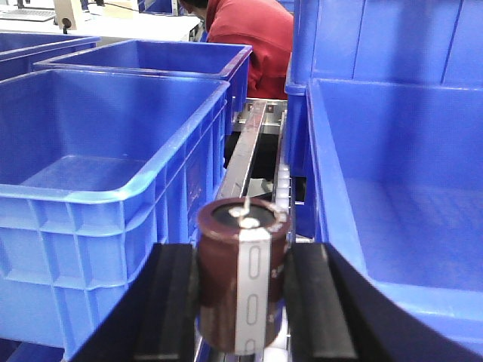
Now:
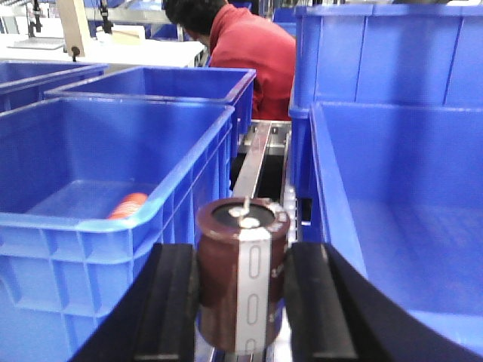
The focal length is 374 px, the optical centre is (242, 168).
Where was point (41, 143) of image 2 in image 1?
[30, 116]
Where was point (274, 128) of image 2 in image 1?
[269, 106]
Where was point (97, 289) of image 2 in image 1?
[88, 261]
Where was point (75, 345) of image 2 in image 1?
[67, 318]
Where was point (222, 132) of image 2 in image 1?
[216, 107]
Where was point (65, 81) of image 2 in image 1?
[55, 52]
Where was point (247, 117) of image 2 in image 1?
[243, 94]
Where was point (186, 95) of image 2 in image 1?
[179, 69]
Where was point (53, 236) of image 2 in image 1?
[42, 208]
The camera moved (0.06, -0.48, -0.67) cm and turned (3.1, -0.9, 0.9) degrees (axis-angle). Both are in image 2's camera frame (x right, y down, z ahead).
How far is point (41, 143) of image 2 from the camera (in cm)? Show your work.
In image 1: (30, 116)
Lens distortion: small
With the camera's turn undone = (30, 116) rotated by (-3.1, 0.9, -0.9) degrees = (38, 140)
Shift in x = 38 - 41 = -3 px, too small to triangulate
Depth by eye: about 59.2 cm
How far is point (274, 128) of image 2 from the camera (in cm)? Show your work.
In image 1: (269, 106)
Lens distortion: small
With the camera's turn undone = (269, 106) rotated by (-3.1, 0.9, -0.9) degrees = (274, 126)
Shift in y = 126 - 128 = -2 px, too small to triangulate
Depth by eye: about 109.7 cm
